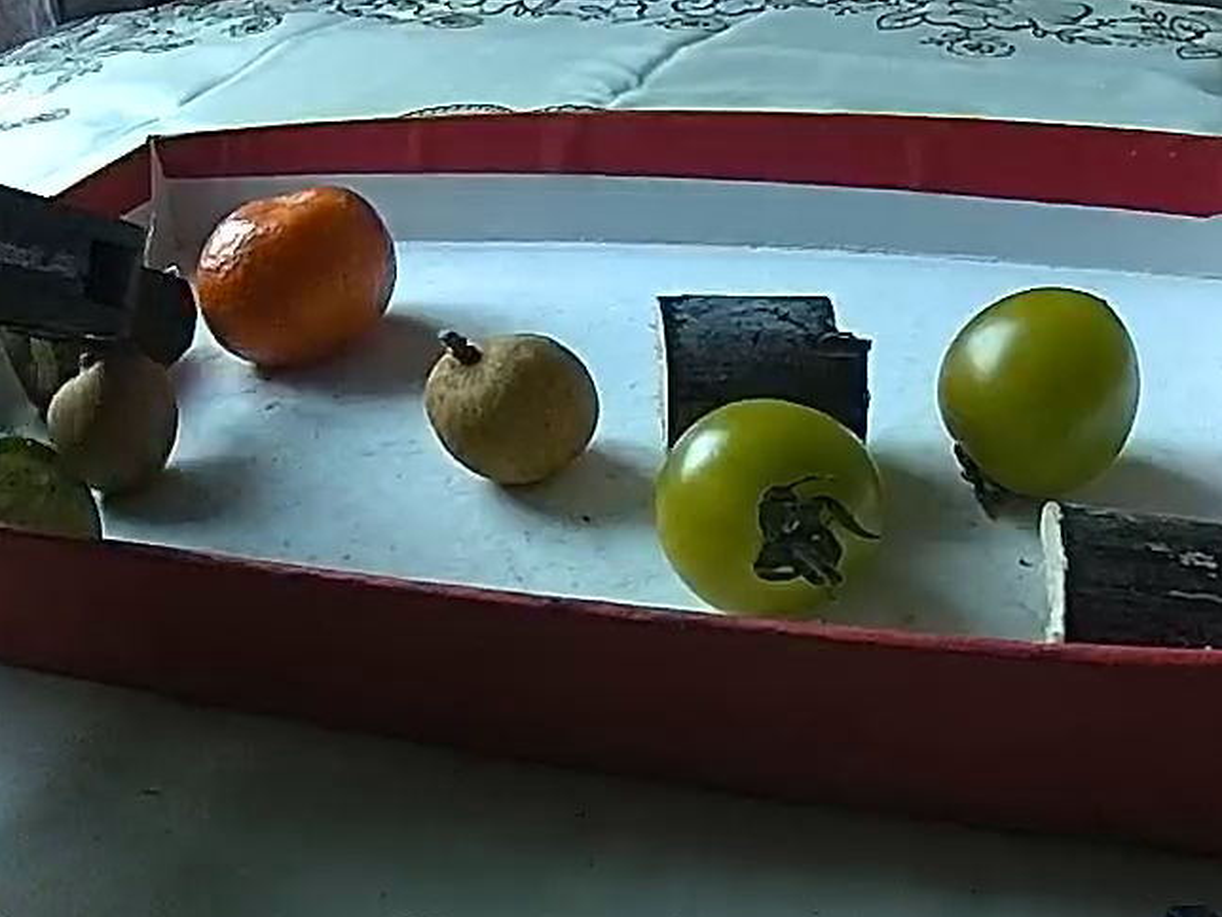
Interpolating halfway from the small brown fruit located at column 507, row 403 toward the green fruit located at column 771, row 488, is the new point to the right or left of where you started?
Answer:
Right.
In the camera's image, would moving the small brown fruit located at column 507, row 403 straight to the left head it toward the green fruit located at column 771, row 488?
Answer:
No.
